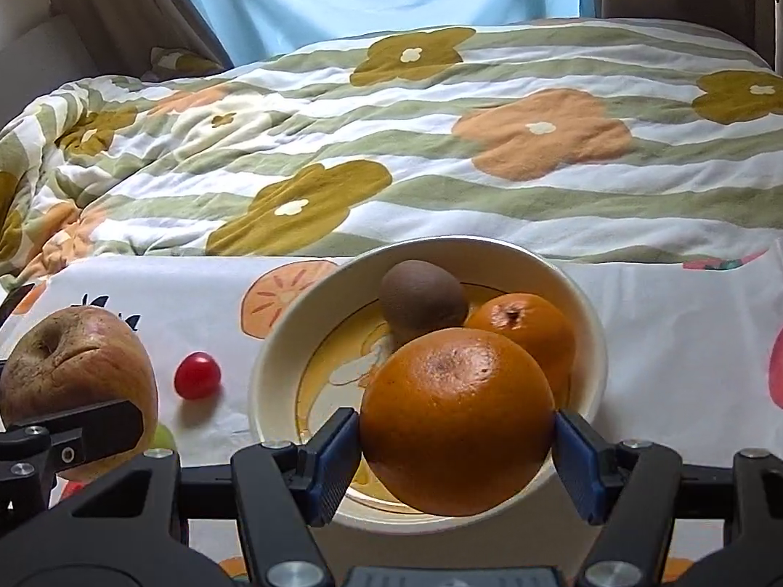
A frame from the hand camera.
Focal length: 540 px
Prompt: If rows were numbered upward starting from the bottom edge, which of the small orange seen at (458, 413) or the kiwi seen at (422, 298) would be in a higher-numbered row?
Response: The kiwi.

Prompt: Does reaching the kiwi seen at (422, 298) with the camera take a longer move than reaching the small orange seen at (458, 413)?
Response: Yes.

